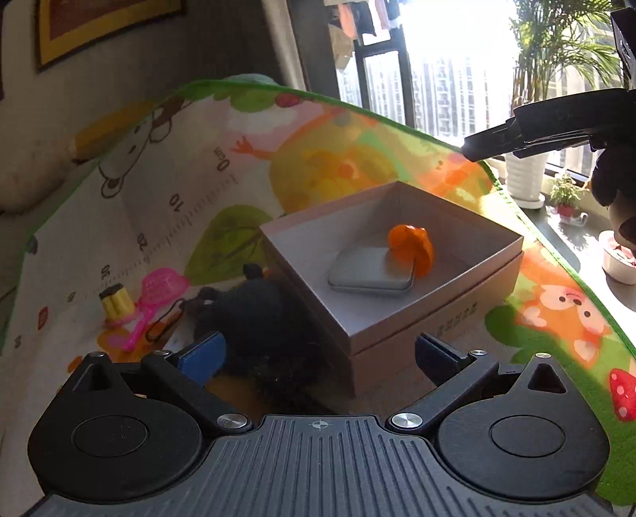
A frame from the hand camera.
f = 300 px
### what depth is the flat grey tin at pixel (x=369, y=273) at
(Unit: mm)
308 millimetres.

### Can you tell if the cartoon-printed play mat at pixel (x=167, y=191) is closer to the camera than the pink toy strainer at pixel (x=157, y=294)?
No.

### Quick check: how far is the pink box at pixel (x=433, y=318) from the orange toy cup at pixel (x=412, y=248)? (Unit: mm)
131 millimetres.

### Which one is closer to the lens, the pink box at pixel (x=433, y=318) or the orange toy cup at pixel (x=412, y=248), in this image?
The pink box.

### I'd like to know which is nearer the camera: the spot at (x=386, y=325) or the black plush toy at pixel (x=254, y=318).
The spot at (x=386, y=325).

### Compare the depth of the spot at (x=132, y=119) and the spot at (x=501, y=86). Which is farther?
The spot at (x=501, y=86).

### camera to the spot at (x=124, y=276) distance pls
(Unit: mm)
434 millimetres.

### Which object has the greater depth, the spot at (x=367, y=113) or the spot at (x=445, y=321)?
The spot at (x=367, y=113).

